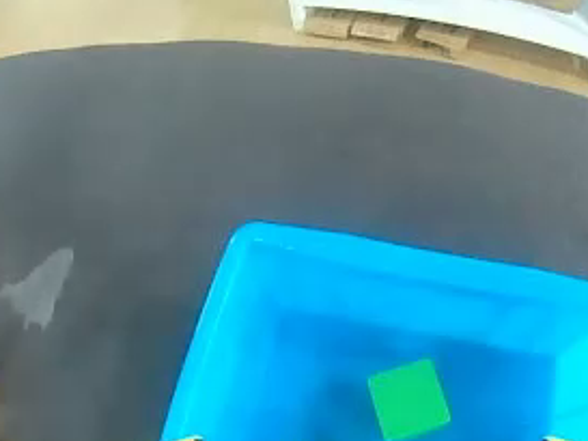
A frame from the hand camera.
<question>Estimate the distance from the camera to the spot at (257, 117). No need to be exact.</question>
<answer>33 centimeters</answer>
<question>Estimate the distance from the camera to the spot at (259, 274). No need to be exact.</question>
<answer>20 centimeters</answer>
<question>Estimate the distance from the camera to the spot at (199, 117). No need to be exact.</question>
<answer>34 centimeters</answer>
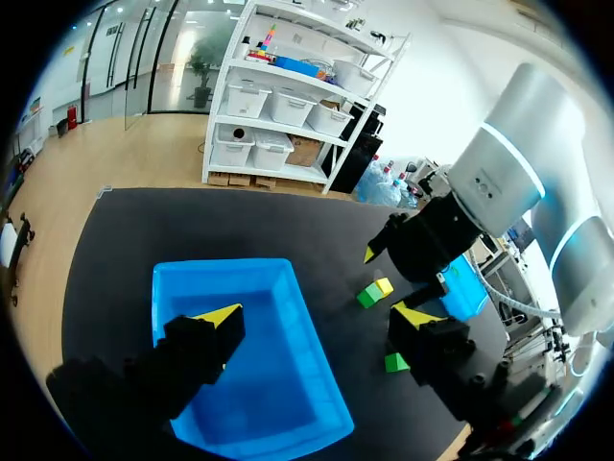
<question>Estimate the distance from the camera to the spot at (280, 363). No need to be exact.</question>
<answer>22 centimeters</answer>
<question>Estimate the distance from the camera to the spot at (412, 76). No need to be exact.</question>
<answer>157 centimeters</answer>
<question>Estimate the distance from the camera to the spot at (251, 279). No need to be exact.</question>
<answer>25 centimeters</answer>
